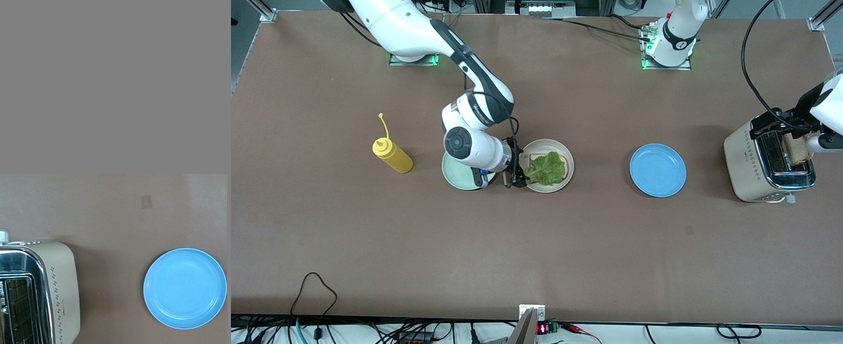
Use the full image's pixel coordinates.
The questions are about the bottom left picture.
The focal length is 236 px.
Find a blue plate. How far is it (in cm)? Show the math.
Pixel: (185, 288)
Edge pixels: (185, 248), (185, 329)
Apparent span = 329 − 248 = 81 px
True span ≈ 19.9 cm
Distance = focal length × true span / apparent span = 236 × 19.9 / 81 = 58.0 cm
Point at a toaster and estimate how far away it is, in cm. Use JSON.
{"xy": [18, 309], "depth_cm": 41.7}
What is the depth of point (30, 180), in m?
0.541
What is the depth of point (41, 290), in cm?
39.7
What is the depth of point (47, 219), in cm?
55.4
